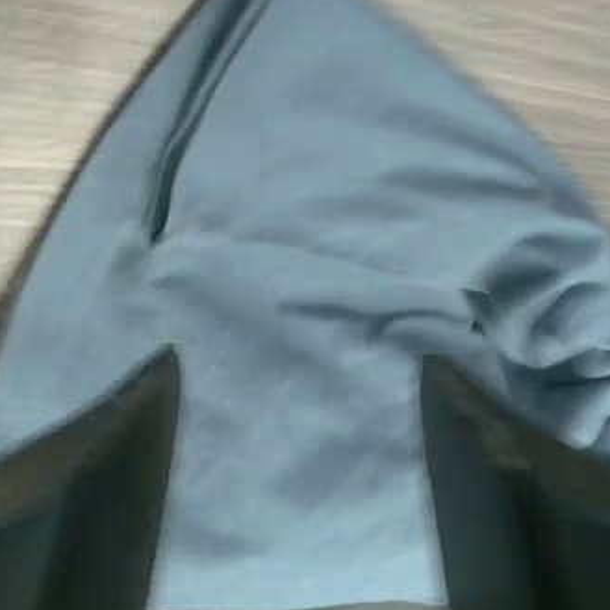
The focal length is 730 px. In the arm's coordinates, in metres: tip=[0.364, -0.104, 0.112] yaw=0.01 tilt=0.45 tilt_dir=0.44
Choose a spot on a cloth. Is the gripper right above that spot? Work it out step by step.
Cloth: pixel (305, 206)
Where the gripper would land: (179, 145)
Error right in the image ≈ 0.041 m
Error up in the image ≈ -0.034 m
Image right, in the arm's axes = (cos(yaw), sin(yaw)) = (cos(0.01), sin(0.01)) = (1.000, 0.010)
Image up, in the arm's axes = (-sin(yaw), cos(yaw)) = (-0.010, 1.000)
Move = error right · image right + error up · image up = 0.041 · (1.000, 0.010) + (-0.034) · (-0.010, 1.000) = (0.041, -0.034) m
Target = tip + move = (0.364, -0.104) + (0.041, -0.034) = (0.405, -0.138) m
Length of the move = √(0.041² + (-0.034)²) = 0.053 m
Lined up (within 0.02 m)? 0.053 ≥ 0.02, so no
